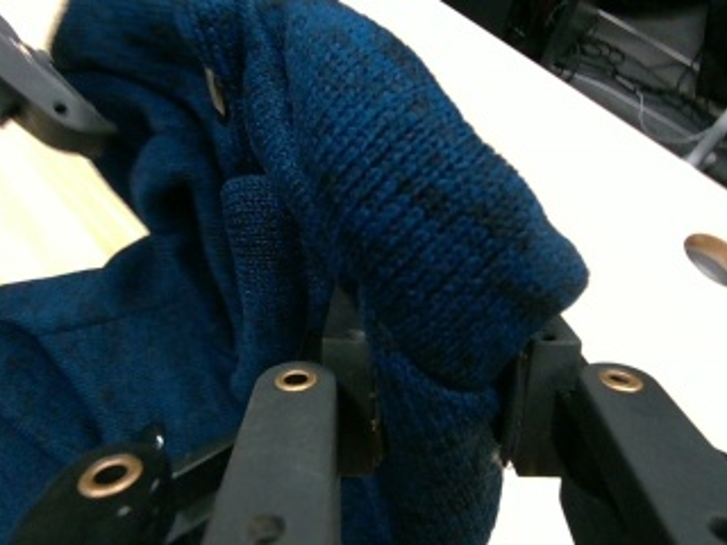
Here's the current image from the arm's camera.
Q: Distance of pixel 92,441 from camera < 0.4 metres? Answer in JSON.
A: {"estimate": true}
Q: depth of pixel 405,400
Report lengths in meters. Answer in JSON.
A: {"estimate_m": 0.075}
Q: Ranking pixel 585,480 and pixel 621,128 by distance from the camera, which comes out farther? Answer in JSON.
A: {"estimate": "pixel 621,128"}
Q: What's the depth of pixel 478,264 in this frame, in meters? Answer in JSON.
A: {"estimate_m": 0.066}
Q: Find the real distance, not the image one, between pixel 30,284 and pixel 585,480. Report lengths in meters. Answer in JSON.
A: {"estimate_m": 0.235}
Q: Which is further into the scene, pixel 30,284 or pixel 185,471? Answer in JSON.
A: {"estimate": "pixel 30,284"}
